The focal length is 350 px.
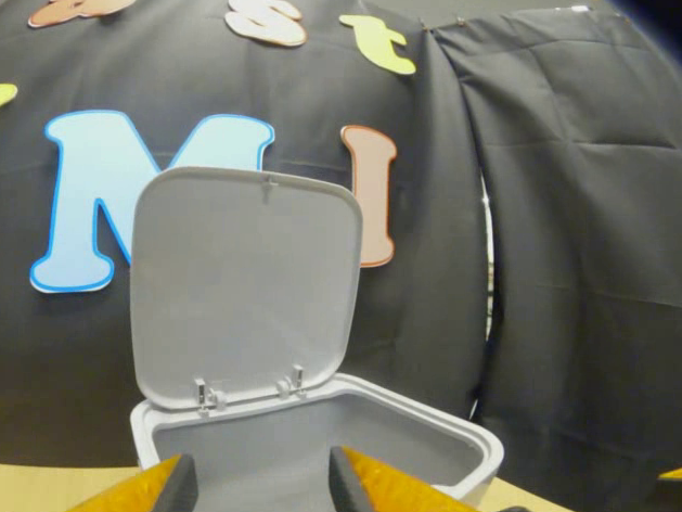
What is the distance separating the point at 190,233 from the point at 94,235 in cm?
30.6

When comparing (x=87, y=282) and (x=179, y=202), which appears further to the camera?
(x=87, y=282)

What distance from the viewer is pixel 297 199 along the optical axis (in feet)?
0.986

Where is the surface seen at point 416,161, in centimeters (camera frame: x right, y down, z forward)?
(20.8, -28.2, 87.2)

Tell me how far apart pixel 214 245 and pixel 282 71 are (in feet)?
1.933

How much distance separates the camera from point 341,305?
34.0 centimetres

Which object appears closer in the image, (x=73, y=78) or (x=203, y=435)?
(x=203, y=435)

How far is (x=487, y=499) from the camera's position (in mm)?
417

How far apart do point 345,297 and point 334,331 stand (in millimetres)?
39

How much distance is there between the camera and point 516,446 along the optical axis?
73.1 centimetres

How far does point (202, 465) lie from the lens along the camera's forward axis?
228 mm

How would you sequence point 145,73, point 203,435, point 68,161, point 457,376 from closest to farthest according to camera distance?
point 203,435 < point 68,161 < point 145,73 < point 457,376

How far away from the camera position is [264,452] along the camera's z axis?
267 millimetres

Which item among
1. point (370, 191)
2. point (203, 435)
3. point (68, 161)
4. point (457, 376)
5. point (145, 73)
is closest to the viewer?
point (203, 435)

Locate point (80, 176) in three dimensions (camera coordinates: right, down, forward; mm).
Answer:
(-376, -157, 405)

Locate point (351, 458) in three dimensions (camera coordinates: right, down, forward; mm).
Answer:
(10, 93, 122)

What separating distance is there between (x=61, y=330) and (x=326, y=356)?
40.5cm

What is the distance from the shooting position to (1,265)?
33.1cm

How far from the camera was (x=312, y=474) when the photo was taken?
299mm

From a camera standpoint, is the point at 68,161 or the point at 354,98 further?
the point at 354,98

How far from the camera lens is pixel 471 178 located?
103.8 centimetres

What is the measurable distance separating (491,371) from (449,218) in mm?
507

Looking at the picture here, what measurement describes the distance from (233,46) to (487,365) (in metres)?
1.120
